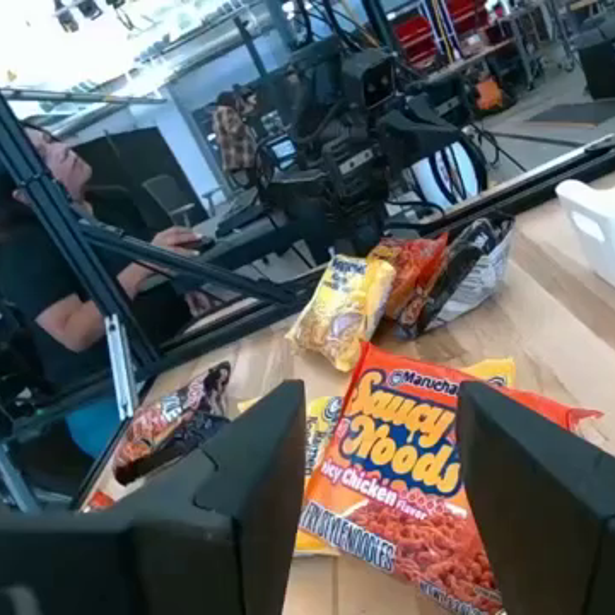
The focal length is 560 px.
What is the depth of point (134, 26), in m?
4.01
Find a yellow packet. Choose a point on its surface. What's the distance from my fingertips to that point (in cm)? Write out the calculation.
Where the fingertips would meet: pixel (389, 403), depth ≈ 10.9 cm
Yellow packet: pixel (333, 327), depth ≈ 55.0 cm
Forward = object depth − fingertip depth = 55.0 − 10.9 = 44.1 cm
Right of the fingertips ≈ -1.2 cm
Down from the fingertips ≈ 0.0 cm
Straight-line distance = √(forward² + right² + down²) = √(44.1² + (-1.2)² + 0.0²) = 44.1 cm
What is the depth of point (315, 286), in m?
0.80
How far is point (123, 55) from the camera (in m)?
4.06
